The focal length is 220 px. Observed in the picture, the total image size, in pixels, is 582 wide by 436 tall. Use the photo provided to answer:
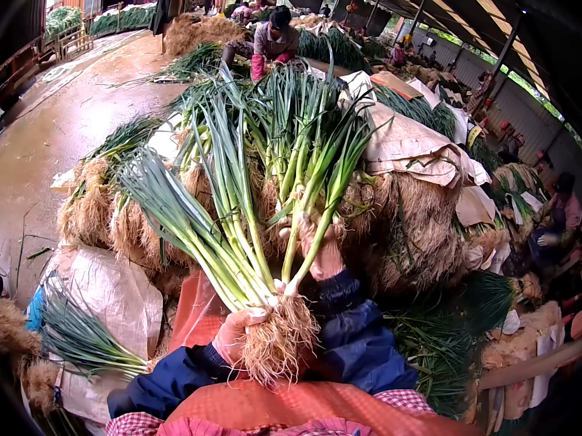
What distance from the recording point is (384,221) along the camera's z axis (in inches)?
20.79

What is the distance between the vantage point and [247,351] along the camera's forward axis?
0.244m

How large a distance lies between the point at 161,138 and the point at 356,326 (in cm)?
75.8

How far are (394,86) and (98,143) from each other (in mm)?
2281

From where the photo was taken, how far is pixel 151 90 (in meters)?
1.442

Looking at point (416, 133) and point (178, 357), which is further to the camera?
point (416, 133)

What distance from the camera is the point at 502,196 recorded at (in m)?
1.813

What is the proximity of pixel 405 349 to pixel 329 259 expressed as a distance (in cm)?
67.0

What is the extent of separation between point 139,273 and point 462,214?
192.5 centimetres

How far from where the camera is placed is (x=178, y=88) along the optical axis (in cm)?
153.4

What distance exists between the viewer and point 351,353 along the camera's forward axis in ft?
0.929

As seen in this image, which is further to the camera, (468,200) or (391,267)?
(468,200)

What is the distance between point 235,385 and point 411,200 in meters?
0.536

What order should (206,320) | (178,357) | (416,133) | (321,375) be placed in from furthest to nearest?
(416,133), (206,320), (321,375), (178,357)

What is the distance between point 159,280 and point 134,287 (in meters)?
0.120

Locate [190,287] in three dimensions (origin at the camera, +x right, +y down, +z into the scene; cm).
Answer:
(-23.4, 16.4, 46.8)

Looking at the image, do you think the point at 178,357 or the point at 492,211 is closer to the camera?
the point at 178,357

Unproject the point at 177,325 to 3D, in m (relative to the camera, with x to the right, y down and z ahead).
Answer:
(-0.268, 0.257, 0.435)

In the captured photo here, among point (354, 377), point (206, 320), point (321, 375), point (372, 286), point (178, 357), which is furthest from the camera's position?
point (372, 286)

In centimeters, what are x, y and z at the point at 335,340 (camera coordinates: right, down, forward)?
(6.7, 19.0, 30.3)

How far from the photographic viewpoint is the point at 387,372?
23.2 cm

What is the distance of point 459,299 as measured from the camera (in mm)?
960

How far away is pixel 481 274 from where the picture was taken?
1029mm
